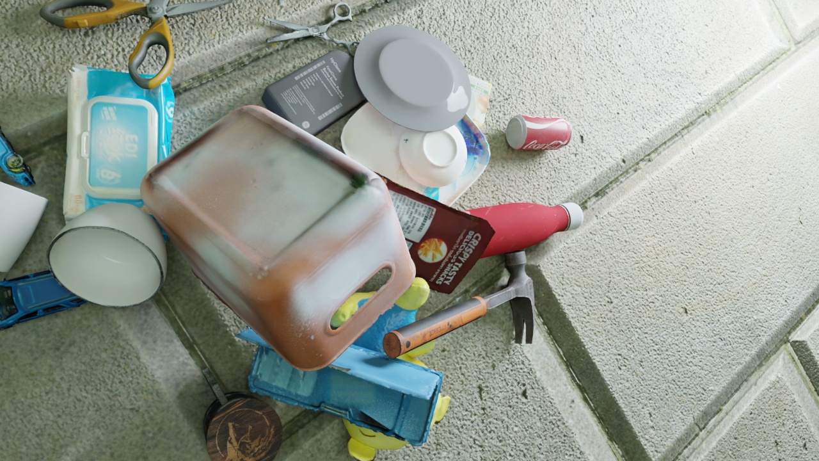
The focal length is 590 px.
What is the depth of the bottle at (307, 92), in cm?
81.6
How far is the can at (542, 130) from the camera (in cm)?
93.7
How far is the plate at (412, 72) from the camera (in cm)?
82.8
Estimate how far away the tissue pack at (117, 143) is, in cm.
69.4
